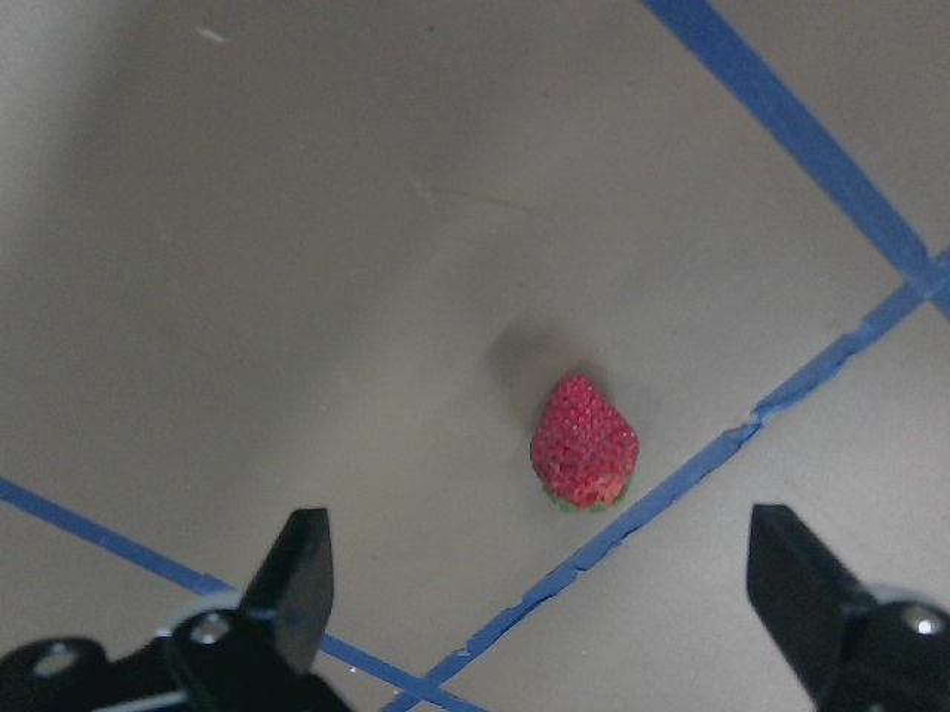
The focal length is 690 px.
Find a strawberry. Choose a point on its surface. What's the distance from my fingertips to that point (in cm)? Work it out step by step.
Where the fingertips would meet: pixel (537, 522), depth ≈ 15.9 cm
Strawberry: pixel (585, 448), depth ≈ 19.4 cm
Forward = object depth - fingertip depth = 19.4 - 15.9 = 3.5 cm
Right of the fingertips ≈ 1.6 cm
Down from the fingertips ≈ -1.2 cm
Distance = sqrt(forward^2 + right^2 + down^2) = sqrt(3.5^2 + 1.6^2 + (-1.2)^2) = 4.0 cm
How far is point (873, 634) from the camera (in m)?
0.099
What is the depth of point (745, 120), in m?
0.174
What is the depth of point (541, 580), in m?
0.255
